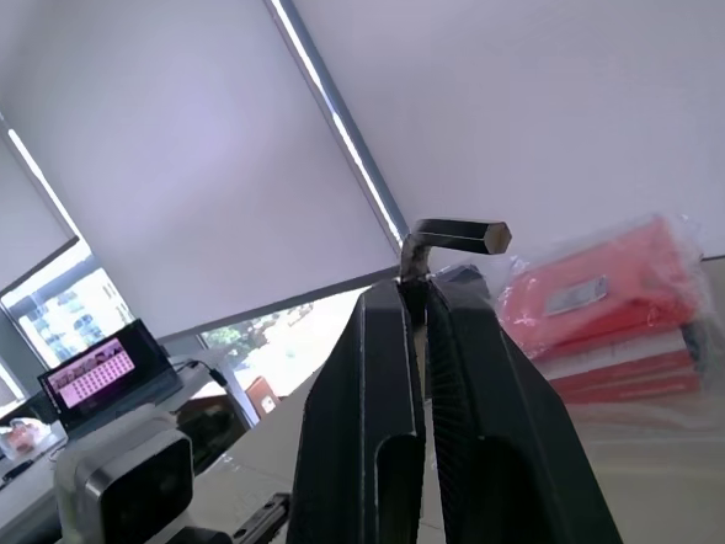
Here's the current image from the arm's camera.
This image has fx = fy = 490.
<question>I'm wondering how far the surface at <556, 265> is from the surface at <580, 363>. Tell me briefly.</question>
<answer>The surface at <556, 265> lies at a distance from the surface at <580, 363> of about 17.6 cm.</answer>
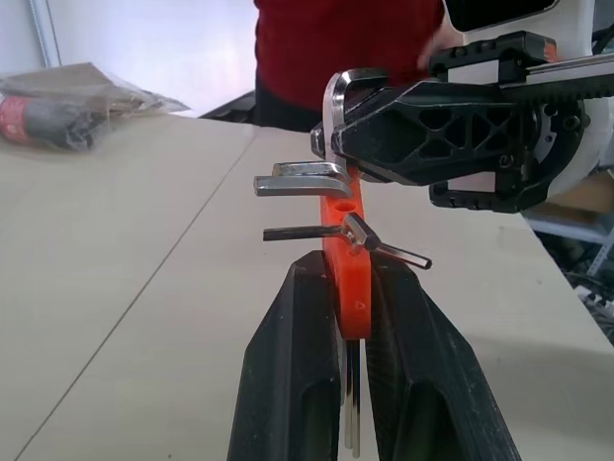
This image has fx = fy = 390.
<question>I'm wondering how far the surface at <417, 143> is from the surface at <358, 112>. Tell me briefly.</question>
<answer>The surface at <417, 143> lies at a distance from the surface at <358, 112> of about 1.9 cm.</answer>
